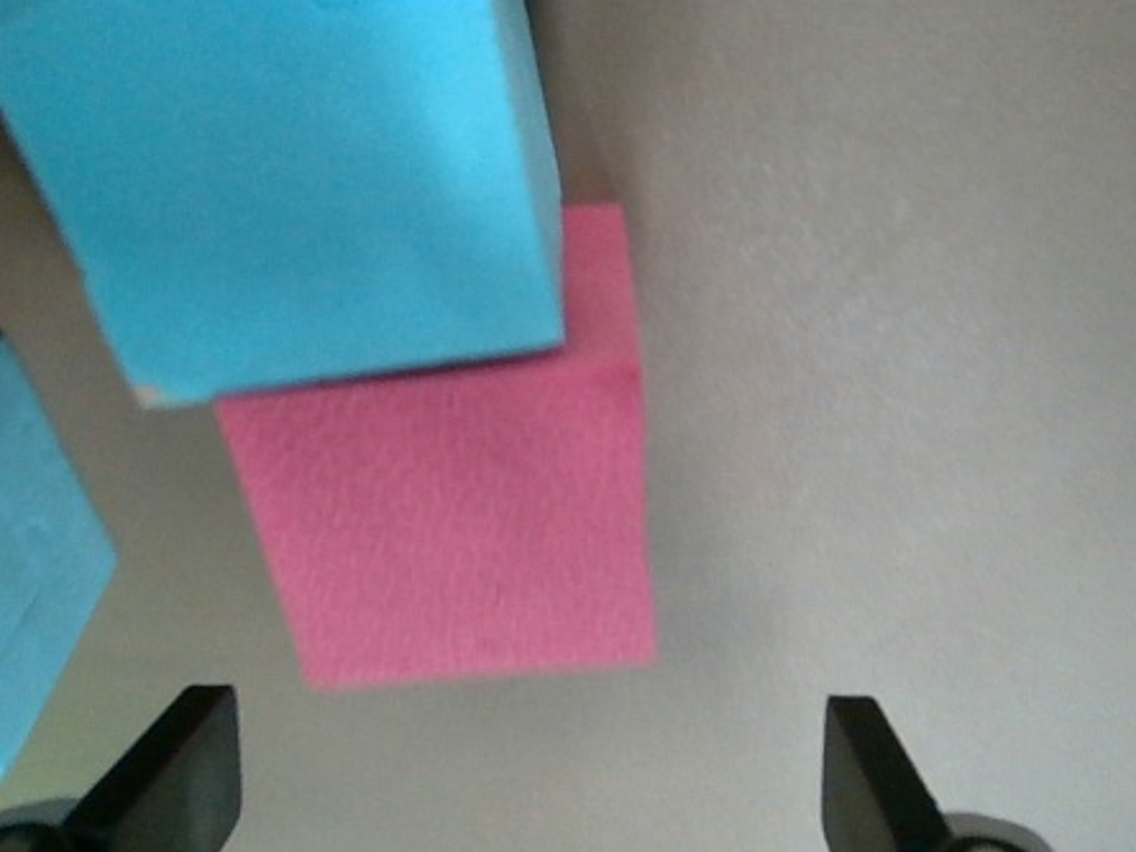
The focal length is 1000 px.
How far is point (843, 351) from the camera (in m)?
0.202
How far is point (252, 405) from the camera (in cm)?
13.5
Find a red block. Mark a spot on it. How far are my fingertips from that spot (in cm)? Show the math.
Where the fingertips would meet: at (534, 744), depth ≈ 16.4 cm
Red block: at (464, 510), depth ≈ 14.6 cm
Forward = object depth − fingertip depth = 14.6 − 16.4 = -1.8 cm
Right of the fingertips ≈ -0.9 cm
Down from the fingertips ≈ -4.2 cm
Straight-line distance = √(forward² + right² + down²) = √((-1.8)² + (-0.9)² + (-4.2)²) = 4.7 cm
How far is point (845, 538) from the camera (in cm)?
22.8
